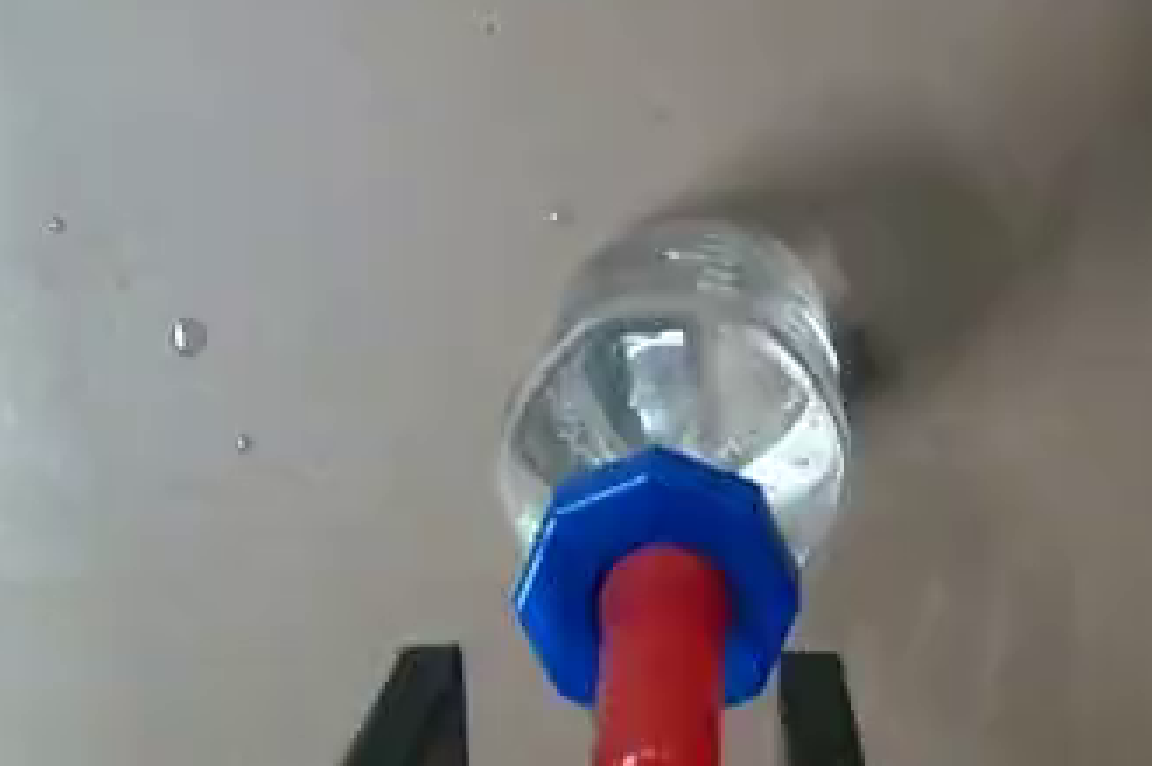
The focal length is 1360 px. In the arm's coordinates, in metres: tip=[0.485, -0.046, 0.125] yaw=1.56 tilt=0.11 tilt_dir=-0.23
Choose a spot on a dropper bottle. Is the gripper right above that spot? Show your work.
Dropper bottle: pixel (667, 463)
Going straight down, the gripper lands at: (627, 714)
Gap right in the image ≈ 0.004 m
Gap up in the image ≈ 0.021 m
Image right, in the arm's axes = (cos(yaw), sin(yaw)) = (cos(1.56), sin(1.56)) = (0.011, 1.000)
Image up, in the arm's axes = (-sin(yaw), cos(yaw)) = (-1.000, 0.011)
Move = gap right × image right + gap up × image up = 0.004 × (0.011, 1.000) + 0.021 × (-1.000, 0.011) = (-0.021, 0.004) m
Goal = tip + move = (0.485, -0.046) + (-0.021, 0.004) = (0.464, -0.042) m
Distance to move = √((-0.021)² + 0.004²) = 0.021 m
Lined up (within 0.02 m)? 0.021 ≥ 0.02, so no
